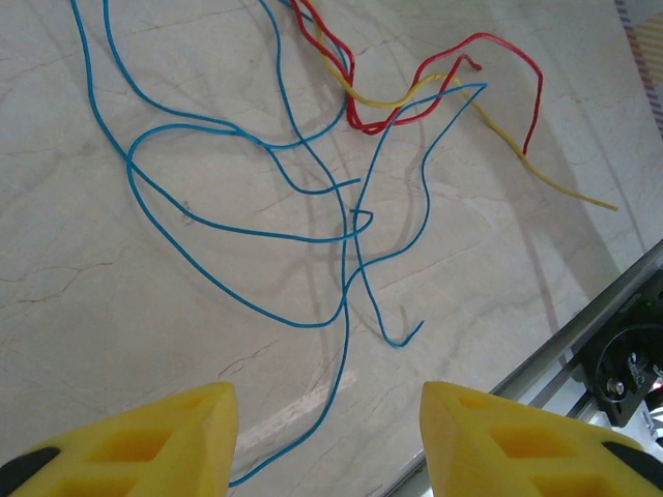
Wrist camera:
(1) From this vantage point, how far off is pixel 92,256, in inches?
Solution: Approximately 6.3 in.
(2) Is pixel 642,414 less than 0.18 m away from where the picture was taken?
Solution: no
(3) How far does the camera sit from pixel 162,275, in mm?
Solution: Roughly 173 mm from the viewpoint.
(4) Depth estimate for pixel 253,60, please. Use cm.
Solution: The depth is 21.5 cm.
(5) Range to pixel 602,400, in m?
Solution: 0.319 m from the camera.
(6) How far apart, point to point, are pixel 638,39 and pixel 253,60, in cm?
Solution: Straight line: 60.6 cm.
